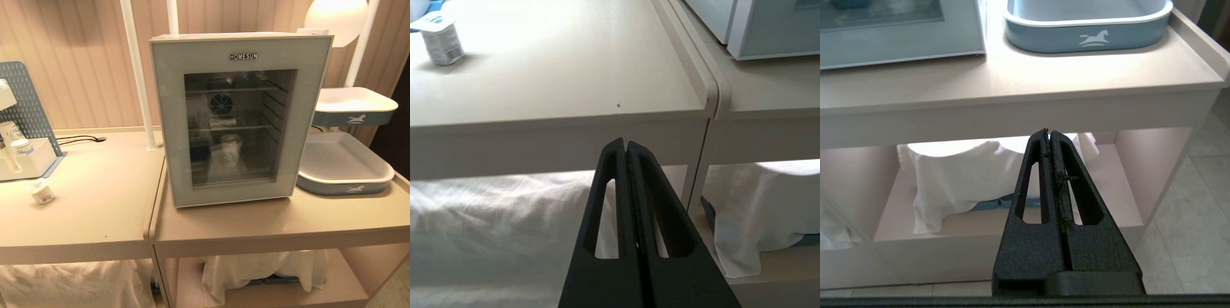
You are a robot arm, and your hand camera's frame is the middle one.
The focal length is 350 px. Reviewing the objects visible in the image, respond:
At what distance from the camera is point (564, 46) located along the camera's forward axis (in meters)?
0.57

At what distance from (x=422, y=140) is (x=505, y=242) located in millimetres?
373

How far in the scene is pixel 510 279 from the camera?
76.8 centimetres

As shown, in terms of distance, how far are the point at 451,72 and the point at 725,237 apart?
677mm

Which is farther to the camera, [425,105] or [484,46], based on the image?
[484,46]

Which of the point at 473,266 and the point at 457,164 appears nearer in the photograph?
the point at 457,164

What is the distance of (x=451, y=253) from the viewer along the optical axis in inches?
29.47

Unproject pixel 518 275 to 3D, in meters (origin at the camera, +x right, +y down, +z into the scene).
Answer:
(-0.217, 0.273, 0.769)

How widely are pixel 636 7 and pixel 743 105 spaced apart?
0.36 meters

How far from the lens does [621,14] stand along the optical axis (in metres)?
0.68

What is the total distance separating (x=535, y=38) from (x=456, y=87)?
0.585ft

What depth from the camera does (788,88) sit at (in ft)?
1.60

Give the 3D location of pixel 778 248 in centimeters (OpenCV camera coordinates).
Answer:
(38.7, 22.3, 84.2)

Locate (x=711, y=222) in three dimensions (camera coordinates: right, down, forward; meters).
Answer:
(0.244, 0.175, 0.896)

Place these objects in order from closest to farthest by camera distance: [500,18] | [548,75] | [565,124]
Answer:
1. [565,124]
2. [548,75]
3. [500,18]

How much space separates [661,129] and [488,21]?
42.1cm

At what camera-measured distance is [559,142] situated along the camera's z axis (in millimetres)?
458

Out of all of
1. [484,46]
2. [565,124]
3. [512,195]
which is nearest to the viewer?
[565,124]

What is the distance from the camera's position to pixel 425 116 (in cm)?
43.0

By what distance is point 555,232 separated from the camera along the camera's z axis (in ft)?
2.42

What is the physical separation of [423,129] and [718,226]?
0.68 m

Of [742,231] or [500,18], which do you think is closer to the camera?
[500,18]

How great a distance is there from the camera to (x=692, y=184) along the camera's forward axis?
1.821ft
